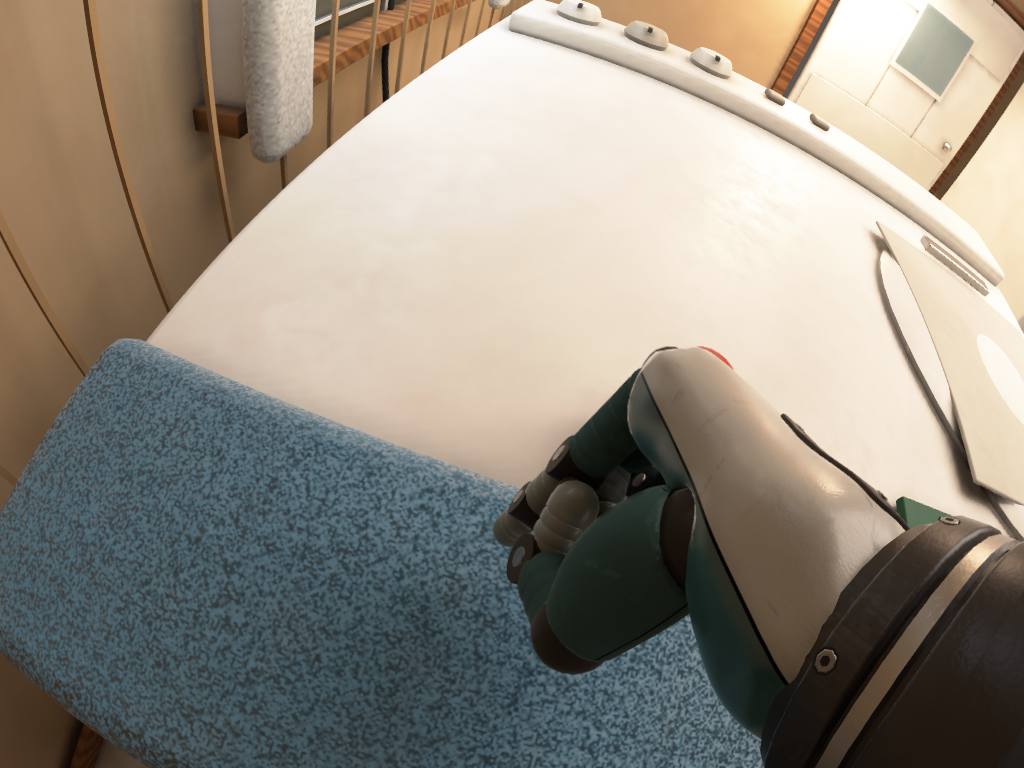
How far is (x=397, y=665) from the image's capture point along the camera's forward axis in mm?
195

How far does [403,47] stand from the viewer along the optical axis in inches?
42.87

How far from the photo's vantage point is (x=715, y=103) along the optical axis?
903 mm

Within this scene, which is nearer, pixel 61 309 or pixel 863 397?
pixel 863 397

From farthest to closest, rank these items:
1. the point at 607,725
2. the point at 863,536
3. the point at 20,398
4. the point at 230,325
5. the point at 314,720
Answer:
the point at 20,398 → the point at 230,325 → the point at 607,725 → the point at 314,720 → the point at 863,536

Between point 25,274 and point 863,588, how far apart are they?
26.06 inches

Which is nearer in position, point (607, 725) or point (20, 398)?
point (607, 725)

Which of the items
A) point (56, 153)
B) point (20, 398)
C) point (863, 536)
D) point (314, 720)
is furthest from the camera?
point (20, 398)

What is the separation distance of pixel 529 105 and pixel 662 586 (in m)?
0.728

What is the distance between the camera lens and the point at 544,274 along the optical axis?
44.8 cm

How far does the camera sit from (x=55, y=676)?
0.459 ft

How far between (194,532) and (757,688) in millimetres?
240

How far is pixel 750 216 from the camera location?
0.628 m

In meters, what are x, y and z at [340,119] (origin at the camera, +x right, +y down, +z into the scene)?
(-0.490, -0.756, 1.248)

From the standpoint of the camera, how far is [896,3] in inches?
58.69

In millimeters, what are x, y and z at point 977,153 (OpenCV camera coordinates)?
(2693, -1334, 1803)

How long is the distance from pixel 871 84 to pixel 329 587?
314.1 centimetres

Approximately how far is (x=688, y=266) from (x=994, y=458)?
507 mm

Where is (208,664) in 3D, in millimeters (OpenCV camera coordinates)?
(-135, 125, 171)

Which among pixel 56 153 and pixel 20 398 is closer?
pixel 56 153

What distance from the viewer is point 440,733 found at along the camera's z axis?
0.181 metres

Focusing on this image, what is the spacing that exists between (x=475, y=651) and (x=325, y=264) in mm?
325

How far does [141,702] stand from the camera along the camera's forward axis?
150 mm
